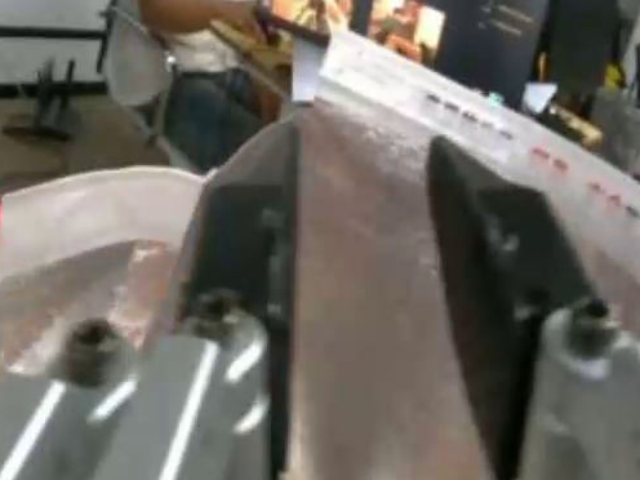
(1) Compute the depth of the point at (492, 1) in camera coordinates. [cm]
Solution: Maybe 136.8 centimetres.
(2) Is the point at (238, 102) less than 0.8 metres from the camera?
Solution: No.
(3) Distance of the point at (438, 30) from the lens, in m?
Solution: 1.369 metres.
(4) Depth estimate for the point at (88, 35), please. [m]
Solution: Maybe 2.951 metres.
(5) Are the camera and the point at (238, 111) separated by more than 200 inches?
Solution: No.
